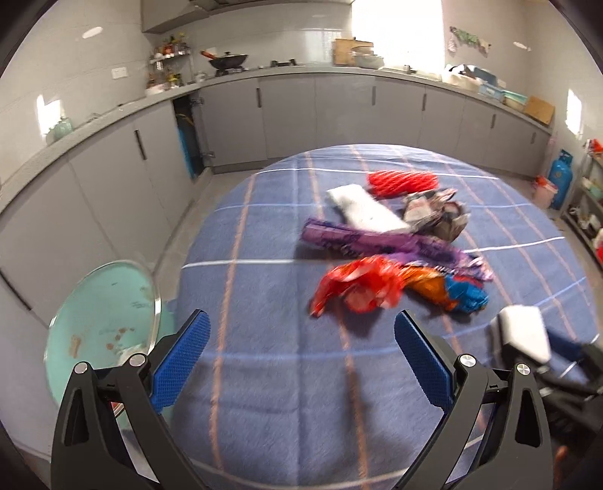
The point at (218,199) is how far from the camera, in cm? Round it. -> Approximately 145 cm
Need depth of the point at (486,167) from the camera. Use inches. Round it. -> Approximately 66 in
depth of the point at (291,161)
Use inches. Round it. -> Approximately 15 in
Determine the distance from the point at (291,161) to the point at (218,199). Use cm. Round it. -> Approximately 122 cm
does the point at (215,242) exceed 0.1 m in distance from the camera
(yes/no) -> Yes
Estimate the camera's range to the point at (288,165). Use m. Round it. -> Approximately 0.36 m
